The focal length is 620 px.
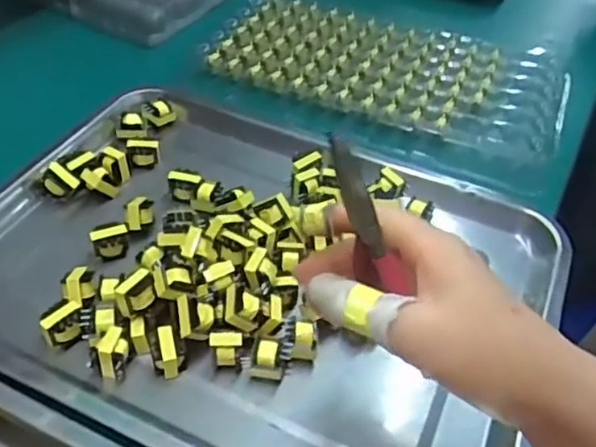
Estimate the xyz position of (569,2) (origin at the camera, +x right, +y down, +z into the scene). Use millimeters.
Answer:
(339, -276, 778)

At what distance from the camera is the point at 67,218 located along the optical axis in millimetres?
463

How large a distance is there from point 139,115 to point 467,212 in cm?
28.4

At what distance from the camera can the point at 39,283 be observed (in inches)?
16.48

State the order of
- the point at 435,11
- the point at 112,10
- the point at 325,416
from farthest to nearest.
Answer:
the point at 435,11 > the point at 112,10 > the point at 325,416

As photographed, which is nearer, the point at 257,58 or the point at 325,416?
the point at 325,416

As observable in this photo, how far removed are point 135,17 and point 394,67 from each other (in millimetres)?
275

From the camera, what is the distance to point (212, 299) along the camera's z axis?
1.260 ft

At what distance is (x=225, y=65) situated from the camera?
591mm

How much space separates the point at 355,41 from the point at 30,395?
0.472 m

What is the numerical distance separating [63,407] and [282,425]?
12.0 cm

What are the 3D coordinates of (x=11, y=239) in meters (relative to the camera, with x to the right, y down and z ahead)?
(-0.206, 0.012, 0.439)

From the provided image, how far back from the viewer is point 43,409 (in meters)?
0.325

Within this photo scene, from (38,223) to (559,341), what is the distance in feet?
1.184

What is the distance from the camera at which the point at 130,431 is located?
0.322 metres

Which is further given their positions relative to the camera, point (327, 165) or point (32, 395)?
point (327, 165)

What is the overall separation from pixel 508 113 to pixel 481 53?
0.095 m

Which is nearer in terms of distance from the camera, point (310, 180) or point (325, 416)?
point (325, 416)

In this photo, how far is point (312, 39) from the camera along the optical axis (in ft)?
2.105

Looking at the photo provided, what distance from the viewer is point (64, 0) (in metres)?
0.661

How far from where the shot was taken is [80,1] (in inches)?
25.86

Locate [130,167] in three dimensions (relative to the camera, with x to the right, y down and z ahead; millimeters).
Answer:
(-136, -46, 495)

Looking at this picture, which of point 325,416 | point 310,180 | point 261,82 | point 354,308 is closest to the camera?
point 354,308
